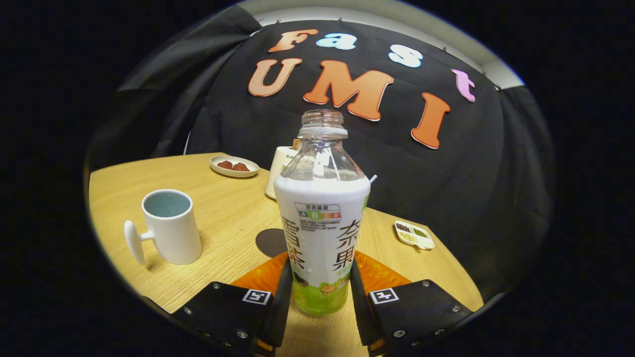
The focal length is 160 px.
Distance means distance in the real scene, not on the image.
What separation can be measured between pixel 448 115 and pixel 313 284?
842 millimetres

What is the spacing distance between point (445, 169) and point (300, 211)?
76.6cm

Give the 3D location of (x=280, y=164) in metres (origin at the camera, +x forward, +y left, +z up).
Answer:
(0.426, 0.108, 0.062)

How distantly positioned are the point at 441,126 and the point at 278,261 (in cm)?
79.7

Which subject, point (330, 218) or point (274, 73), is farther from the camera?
point (274, 73)

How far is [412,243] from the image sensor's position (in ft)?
1.334

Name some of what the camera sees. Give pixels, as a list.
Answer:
- desk (222,199)

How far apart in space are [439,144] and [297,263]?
2.471 ft

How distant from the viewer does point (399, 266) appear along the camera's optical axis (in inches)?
12.18

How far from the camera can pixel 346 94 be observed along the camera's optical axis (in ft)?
1.921

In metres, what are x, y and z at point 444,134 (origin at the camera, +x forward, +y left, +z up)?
(0.535, -0.549, 0.257)

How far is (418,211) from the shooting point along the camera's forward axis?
666mm

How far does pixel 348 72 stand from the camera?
0.547 m

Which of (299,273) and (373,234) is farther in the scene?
(373,234)

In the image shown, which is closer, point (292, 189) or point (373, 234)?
point (292, 189)

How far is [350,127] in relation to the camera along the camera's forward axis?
0.627m

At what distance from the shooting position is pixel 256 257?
226 mm

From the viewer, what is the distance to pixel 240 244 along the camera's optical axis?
0.241m
